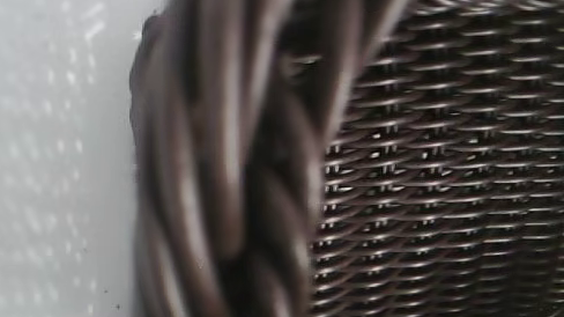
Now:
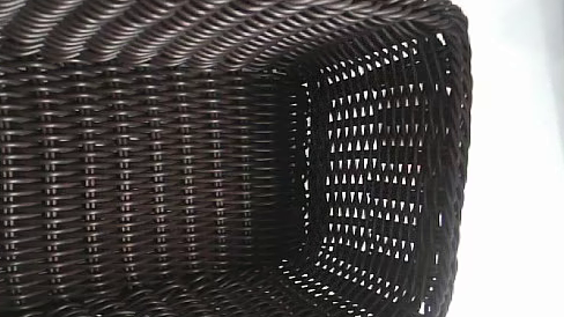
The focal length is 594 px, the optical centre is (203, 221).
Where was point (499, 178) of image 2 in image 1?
out of view
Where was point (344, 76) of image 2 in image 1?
out of view
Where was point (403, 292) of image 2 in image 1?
out of view
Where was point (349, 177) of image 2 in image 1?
out of view
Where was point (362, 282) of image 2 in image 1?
out of view
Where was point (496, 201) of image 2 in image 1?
out of view
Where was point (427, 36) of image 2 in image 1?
out of view
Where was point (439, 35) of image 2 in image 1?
out of view
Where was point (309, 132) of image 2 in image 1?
out of view
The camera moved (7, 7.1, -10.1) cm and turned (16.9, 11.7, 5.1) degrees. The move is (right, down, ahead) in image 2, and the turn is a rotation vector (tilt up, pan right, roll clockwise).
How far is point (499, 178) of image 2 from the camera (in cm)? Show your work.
In image 1: out of view, so can't triangulate
Estimated depth ≈ 60.2 cm
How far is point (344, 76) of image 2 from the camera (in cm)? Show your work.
In image 1: out of view, so can't triangulate
Estimated depth ≈ 34.8 cm
